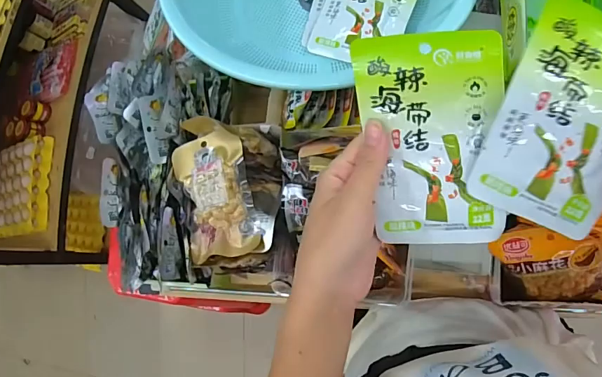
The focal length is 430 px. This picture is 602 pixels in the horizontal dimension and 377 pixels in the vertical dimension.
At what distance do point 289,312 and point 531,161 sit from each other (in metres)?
0.20

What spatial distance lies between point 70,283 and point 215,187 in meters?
1.79

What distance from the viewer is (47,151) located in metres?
1.27

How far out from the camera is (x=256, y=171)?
536mm

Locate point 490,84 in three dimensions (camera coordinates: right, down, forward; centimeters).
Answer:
(12.0, -7.3, 26.2)

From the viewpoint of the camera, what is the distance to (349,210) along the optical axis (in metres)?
0.28

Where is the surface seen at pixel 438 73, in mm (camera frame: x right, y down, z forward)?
(86, -79, 270)

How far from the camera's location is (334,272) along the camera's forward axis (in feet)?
0.94

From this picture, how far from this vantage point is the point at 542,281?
387mm

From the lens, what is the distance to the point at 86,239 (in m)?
1.62

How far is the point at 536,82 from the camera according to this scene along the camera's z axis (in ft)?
0.79

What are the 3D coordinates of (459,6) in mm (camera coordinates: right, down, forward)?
(147, -190, 388)

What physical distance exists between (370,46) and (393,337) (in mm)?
312

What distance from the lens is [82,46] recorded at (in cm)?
133.2

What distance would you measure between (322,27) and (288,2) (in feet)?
0.19

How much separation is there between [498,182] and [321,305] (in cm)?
14.9

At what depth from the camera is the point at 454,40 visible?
0.839ft
